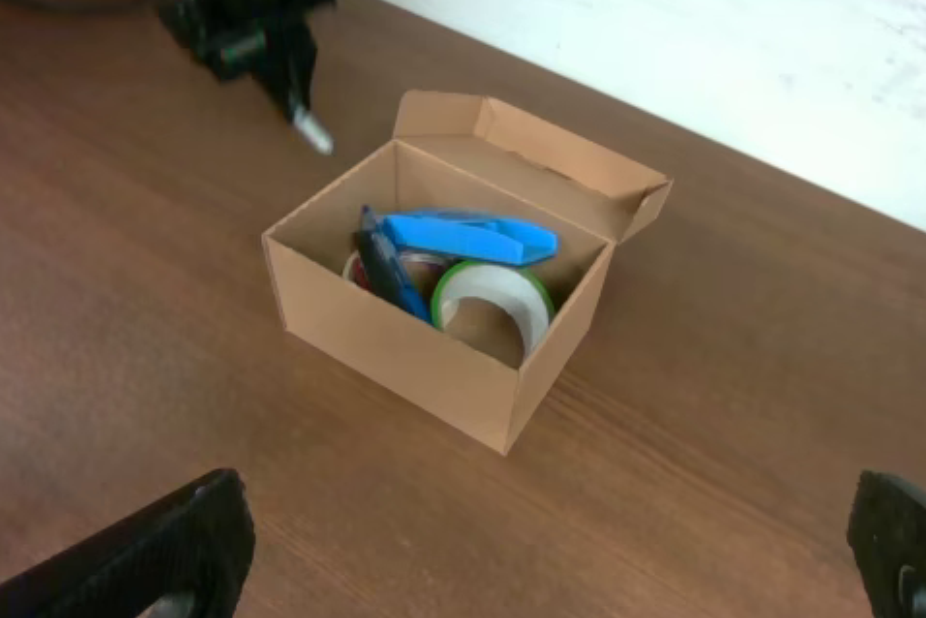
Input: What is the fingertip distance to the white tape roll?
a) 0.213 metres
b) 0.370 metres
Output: b
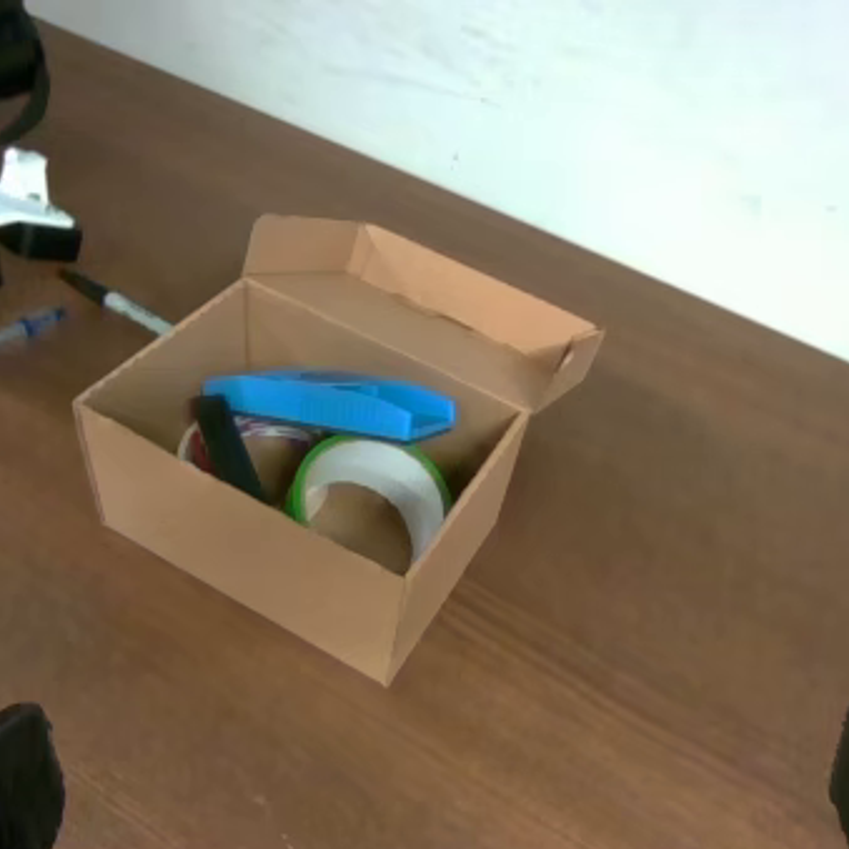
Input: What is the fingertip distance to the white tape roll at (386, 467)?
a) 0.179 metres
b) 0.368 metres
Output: b
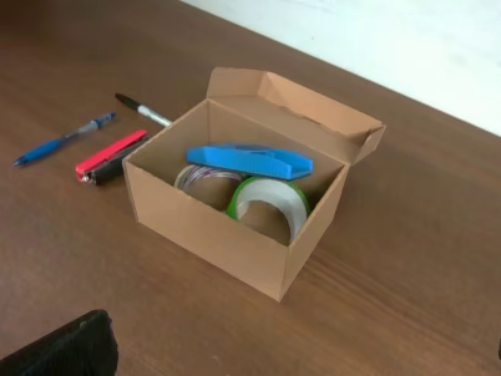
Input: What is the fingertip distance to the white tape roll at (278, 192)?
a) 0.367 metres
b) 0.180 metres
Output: a
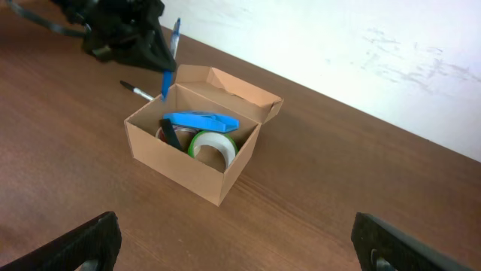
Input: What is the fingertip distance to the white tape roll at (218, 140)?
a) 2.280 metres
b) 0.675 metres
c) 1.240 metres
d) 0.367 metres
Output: d
